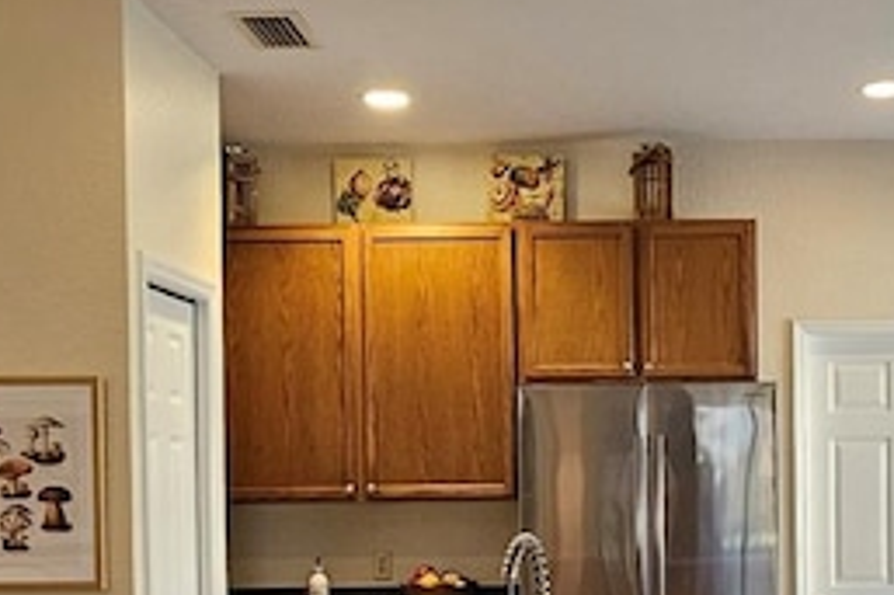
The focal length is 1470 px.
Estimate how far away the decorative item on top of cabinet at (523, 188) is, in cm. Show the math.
Edge pixels: (487, 188), (567, 188)
Physical size ≈ 29.4 cm
Apparent size = 567 − 487 = 80 px
Depth = focal length × physical size / apparent size = 1470 × 29.4 / 80 = 540.2 cm
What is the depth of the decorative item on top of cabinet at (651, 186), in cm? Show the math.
Edge pixels: (650, 142), (651, 221)
Physical size ≈ 28.6 cm
Apparent size = √((651 − 650)² + (221 − 142)²) = 79 px
Depth = focal length × physical size / apparent size = 1470 × 28.6 / 79 = 532.2 cm
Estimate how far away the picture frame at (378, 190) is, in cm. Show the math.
Edge pixels: (331, 189), (414, 189)
Physical size ≈ 30.7 cm
Apparent size = 414 − 331 = 83 px
Depth = focal length × physical size / apparent size = 1470 × 30.7 / 83 = 543.7 cm
